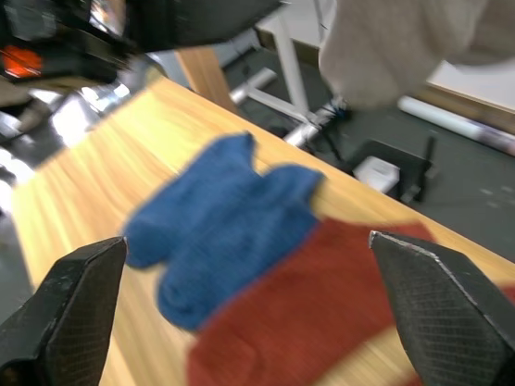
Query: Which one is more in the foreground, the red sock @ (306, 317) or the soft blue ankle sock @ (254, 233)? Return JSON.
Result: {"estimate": "red sock"}
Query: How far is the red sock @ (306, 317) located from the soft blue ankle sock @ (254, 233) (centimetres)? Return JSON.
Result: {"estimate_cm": 8.1}
